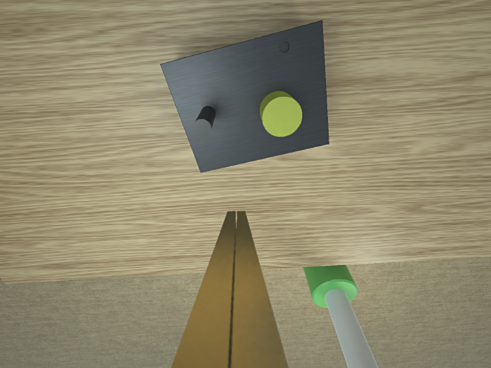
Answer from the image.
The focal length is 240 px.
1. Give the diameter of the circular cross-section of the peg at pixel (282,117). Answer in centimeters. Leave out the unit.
4
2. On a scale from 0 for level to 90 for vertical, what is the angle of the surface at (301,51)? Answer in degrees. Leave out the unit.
0
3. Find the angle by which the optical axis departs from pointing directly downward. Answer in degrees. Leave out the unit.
30
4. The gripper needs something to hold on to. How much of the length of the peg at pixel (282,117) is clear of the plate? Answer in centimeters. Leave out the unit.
3
